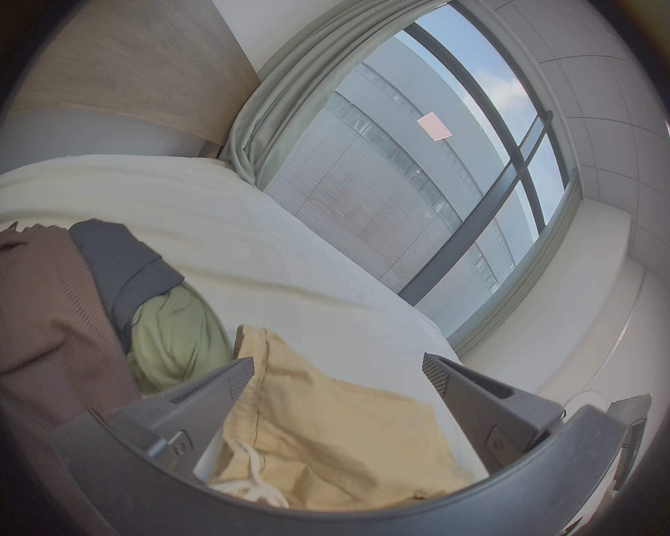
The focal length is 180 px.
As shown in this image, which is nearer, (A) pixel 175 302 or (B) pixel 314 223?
(A) pixel 175 302

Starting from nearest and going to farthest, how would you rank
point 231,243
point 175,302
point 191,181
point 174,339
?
point 174,339 → point 175,302 → point 231,243 → point 191,181

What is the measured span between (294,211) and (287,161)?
30.2cm

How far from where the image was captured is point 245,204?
57.3 cm

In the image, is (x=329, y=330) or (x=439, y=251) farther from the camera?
(x=439, y=251)

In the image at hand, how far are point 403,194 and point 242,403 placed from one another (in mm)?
1250

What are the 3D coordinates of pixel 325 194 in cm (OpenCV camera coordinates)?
(-5.7, -44.2, 103.2)

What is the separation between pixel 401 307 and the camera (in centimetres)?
101.5

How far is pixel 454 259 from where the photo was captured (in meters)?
1.183

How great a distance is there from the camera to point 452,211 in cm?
117.2

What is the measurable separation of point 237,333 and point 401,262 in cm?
127.6

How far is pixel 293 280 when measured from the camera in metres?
0.409

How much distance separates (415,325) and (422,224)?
2.317 ft

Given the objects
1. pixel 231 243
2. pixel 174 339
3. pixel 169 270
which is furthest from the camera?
pixel 231 243

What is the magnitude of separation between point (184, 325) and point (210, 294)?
0.097 meters

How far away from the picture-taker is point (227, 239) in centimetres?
34.3

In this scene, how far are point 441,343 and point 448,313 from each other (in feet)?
1.749

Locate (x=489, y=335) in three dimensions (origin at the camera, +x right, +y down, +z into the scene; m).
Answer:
(1.537, 0.669, 1.394)

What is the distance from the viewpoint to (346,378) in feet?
0.907

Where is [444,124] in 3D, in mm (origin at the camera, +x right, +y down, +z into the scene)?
(733, -964, 888)

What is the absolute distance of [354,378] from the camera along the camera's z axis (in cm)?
29.0

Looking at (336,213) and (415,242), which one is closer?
(336,213)

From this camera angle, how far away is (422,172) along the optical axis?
1031 mm
